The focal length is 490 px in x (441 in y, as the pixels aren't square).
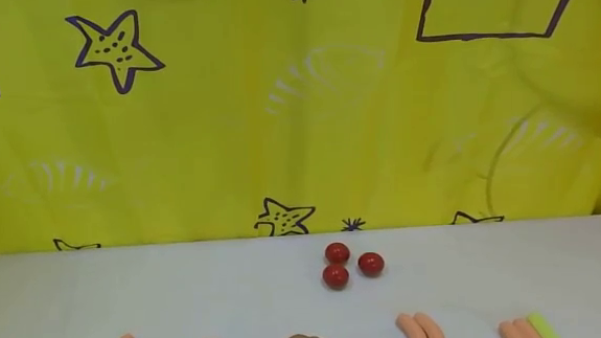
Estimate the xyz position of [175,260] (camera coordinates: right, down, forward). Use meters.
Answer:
(-0.189, 0.154, 0.729)

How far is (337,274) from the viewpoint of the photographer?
67.9 cm

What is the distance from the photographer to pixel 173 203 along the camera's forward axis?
2.271 feet

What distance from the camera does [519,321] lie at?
64.6cm

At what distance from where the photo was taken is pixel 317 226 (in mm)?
777

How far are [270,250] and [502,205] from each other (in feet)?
1.129

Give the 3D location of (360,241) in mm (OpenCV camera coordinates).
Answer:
(84, 119, 763)

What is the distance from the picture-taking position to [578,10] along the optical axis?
0.576 m

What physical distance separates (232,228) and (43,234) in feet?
0.965

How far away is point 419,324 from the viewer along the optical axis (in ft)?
2.078

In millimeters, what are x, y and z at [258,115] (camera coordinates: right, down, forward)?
(-53, -73, 611)

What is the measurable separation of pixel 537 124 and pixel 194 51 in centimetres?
44.7

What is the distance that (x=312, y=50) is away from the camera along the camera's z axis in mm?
566

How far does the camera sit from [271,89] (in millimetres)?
589

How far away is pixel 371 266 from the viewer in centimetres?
70.9

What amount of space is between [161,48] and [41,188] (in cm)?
29.8
